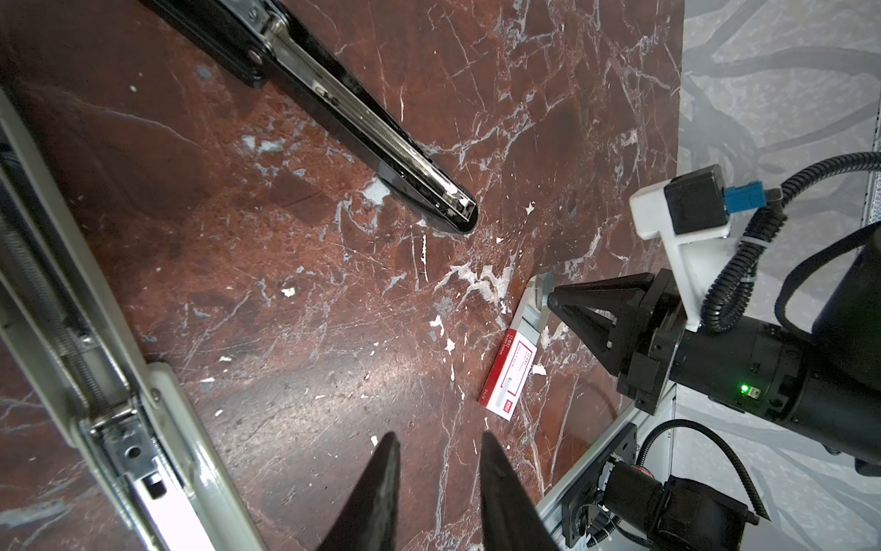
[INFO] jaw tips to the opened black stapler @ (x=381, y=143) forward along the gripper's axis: 12.0 centimetres
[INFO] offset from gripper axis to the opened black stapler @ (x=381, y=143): Left: 2.9 centimetres, then up: 7.2 centimetres
